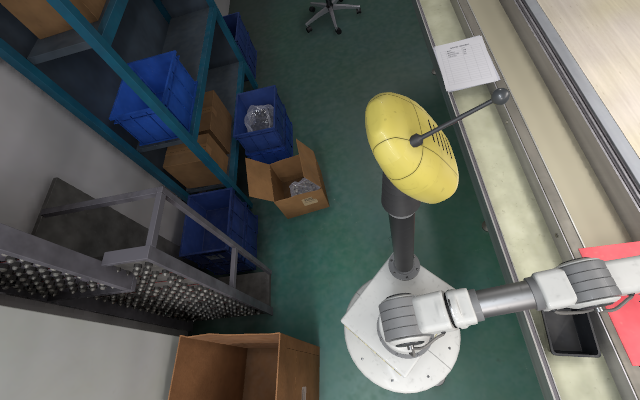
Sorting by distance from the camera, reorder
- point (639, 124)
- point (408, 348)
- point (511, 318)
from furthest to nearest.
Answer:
point (511, 318) > point (639, 124) > point (408, 348)

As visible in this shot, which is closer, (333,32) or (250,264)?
(250,264)

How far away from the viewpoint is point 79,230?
1.374 meters

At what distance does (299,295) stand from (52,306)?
115.8 centimetres

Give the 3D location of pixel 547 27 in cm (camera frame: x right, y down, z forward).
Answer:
(99.6, -75.5, 144.5)

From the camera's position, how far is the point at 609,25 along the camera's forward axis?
1372mm

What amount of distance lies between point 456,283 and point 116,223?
1.761m

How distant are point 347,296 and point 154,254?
1159 millimetres

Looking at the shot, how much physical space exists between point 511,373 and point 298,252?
50.02 inches

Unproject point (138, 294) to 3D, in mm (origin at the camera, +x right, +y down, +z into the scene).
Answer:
(-742, 386, 1349)

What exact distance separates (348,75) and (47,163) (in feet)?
6.985

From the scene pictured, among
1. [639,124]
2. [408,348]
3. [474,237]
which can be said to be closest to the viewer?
[408,348]

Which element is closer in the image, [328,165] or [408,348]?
[408,348]

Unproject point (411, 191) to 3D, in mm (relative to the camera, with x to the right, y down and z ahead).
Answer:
(120, -11, 433)

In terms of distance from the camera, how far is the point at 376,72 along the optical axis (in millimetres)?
2673

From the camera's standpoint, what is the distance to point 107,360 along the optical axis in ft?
3.537

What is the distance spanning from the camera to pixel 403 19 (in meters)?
2.894

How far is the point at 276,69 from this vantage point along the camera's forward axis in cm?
298.3

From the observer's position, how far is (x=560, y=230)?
1.080 meters

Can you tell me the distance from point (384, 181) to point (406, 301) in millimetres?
336

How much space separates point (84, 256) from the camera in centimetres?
99.2

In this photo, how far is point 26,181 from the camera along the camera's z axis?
4.058 ft

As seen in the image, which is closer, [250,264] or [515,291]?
[515,291]
